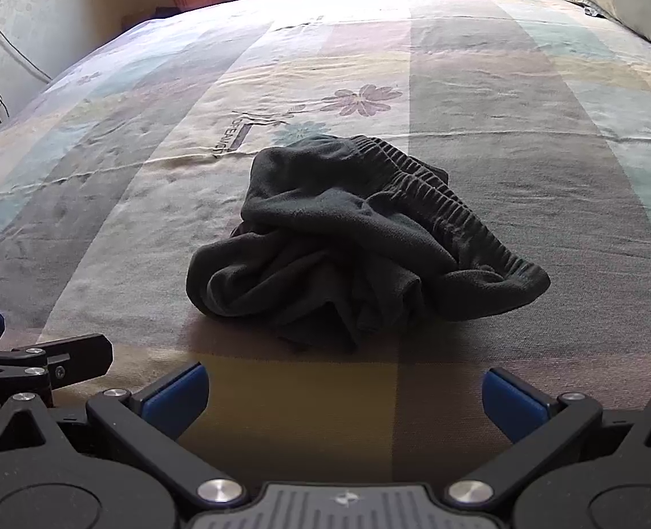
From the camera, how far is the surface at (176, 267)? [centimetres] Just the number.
38.1
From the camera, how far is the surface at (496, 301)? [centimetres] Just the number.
22.2
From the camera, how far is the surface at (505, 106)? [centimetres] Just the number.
49.3
